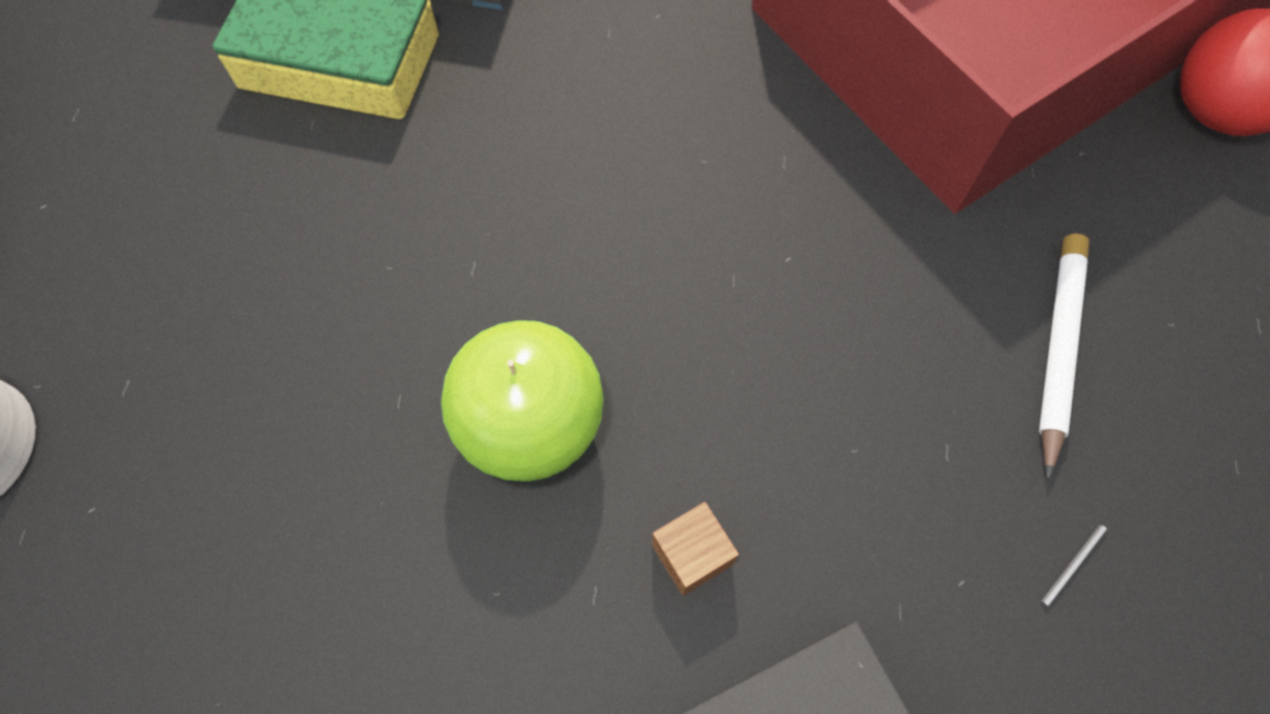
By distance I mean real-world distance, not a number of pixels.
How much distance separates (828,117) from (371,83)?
0.809 ft

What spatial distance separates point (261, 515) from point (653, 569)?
0.179 m

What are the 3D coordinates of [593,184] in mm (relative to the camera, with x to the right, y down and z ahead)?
(-22, -92, 476)

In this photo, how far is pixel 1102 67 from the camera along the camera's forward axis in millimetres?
418

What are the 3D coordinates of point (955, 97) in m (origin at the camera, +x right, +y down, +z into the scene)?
(0.151, -0.122, 0.419)

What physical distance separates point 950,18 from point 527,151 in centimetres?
25.7

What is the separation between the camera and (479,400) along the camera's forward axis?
14.24 inches

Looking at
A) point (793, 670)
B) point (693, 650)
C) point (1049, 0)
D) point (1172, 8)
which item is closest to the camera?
point (793, 670)

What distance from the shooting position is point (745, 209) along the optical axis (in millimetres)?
469

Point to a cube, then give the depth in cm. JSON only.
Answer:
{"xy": [694, 548], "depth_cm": 37.2}

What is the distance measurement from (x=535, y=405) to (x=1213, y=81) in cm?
38.2

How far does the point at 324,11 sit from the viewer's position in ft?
1.578

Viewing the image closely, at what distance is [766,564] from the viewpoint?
0.395 metres

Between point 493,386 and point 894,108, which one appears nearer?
point 493,386

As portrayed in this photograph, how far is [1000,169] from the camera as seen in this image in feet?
1.479

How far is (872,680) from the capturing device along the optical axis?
0.356m

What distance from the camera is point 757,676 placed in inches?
14.04

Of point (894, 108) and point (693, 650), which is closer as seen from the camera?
point (693, 650)
